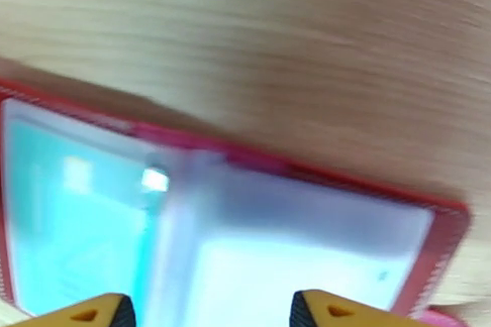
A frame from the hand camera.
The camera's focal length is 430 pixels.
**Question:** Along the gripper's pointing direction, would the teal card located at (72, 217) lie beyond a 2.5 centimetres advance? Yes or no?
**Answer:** yes

